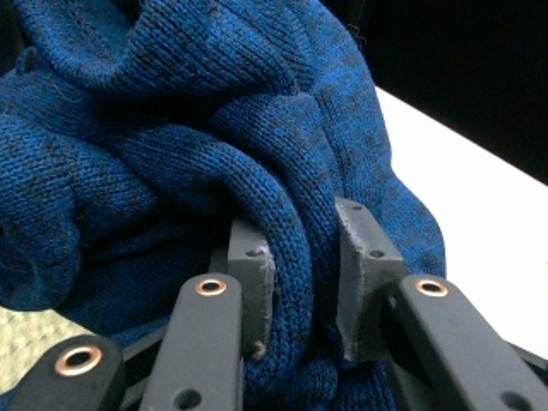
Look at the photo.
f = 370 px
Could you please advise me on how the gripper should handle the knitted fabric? Hold a gathered fold gently but firmly, and avoid tugging so the knit doesn't snag or stretch.
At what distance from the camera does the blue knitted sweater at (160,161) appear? 88 mm
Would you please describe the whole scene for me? A gripper with dark grey fingers is closed around a fold of bunched-up blue knitted fabric. A bright white surface is visible on the right, with a very dark area above it. A small patch of pale, yellowish textured material shows at the lower left.
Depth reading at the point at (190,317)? 62 mm
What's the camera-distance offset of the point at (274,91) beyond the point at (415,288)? 20 mm
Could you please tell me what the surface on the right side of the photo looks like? Plain, bright white
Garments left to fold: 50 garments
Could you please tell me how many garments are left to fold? 50 garments
